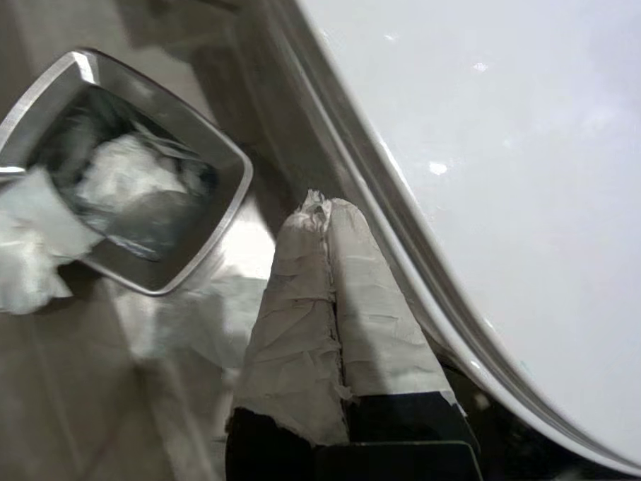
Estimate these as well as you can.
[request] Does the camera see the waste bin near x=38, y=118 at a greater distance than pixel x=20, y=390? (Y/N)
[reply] Y
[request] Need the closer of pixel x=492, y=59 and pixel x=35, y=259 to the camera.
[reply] pixel x=492, y=59
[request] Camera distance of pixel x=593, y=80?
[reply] 0.327m
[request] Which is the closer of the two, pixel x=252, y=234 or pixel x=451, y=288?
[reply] pixel x=451, y=288
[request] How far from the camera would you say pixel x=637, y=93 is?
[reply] 0.332m
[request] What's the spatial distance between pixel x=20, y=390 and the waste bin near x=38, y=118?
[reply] 0.253m
